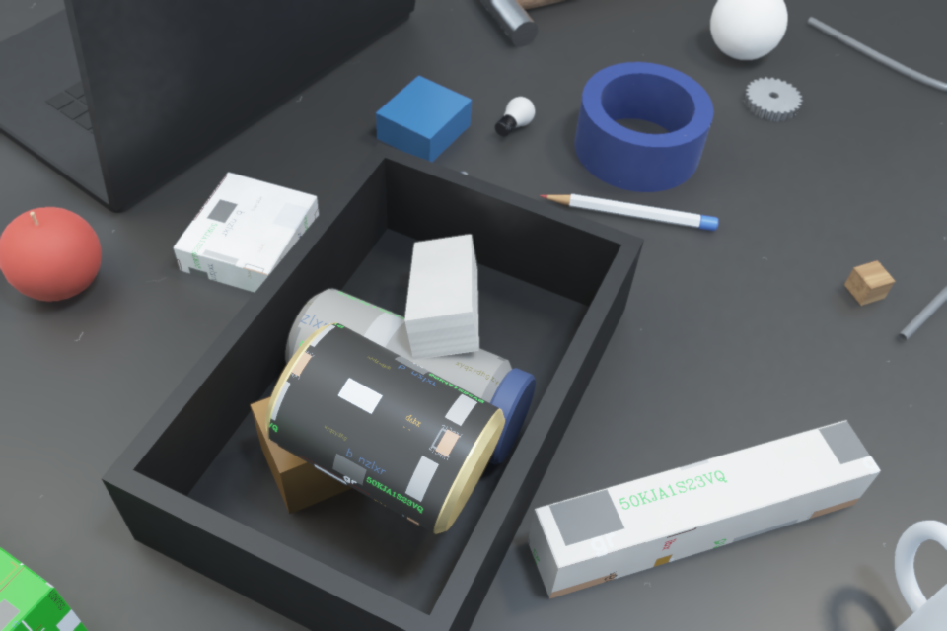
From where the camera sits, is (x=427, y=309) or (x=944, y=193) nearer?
(x=427, y=309)

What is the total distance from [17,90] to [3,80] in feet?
0.063

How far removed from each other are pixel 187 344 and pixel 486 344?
0.205 m

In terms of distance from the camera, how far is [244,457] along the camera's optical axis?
588mm

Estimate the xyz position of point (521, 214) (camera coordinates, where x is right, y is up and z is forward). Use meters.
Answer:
(0.033, 0.069, 0.639)

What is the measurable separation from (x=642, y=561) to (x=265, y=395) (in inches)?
10.28

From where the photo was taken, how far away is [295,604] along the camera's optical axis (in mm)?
504

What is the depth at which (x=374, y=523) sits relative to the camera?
0.565 meters

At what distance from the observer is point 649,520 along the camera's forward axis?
52.9 cm

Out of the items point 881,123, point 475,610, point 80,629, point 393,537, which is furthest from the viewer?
point 881,123

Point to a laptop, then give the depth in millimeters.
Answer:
[168,80], 657 millimeters

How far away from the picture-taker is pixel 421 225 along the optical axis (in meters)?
0.694

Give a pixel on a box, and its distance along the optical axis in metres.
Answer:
(245,232), 0.675 metres

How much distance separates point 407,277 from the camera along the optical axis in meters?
0.686

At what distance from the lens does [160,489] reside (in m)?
0.493

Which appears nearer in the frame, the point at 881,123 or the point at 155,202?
the point at 155,202

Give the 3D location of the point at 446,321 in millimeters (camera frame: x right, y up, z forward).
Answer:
(-16, -4, 551)

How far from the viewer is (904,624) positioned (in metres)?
0.506

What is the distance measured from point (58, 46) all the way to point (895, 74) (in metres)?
0.753
